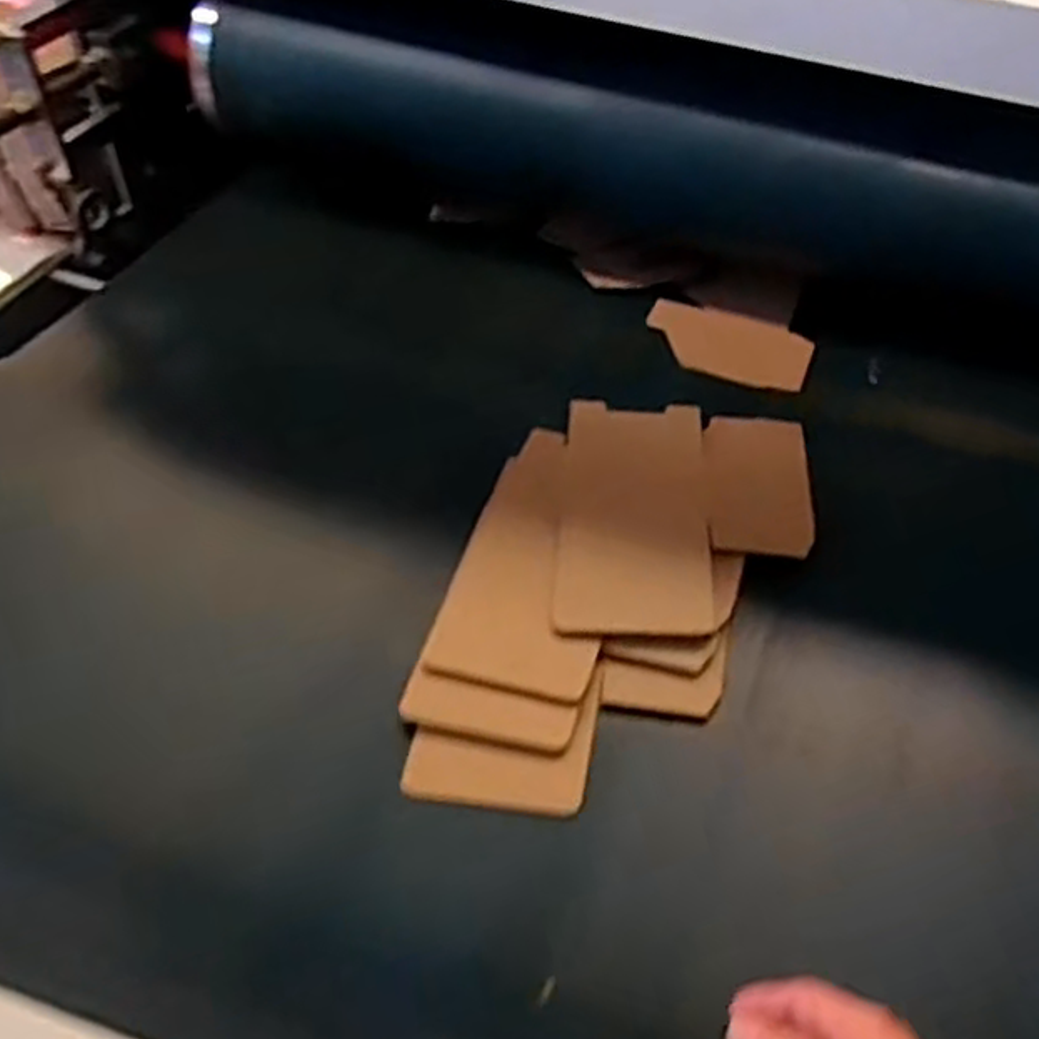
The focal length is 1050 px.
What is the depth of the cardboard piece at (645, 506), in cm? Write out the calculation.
Endpoints: (636, 412), (636, 638)
True size ≈ 17.9 cm
Apparent size = 638 − 412 = 226 px
Depth = focal length × true size / apparent size = 1050 × 17.9 / 226 = 83.2 cm
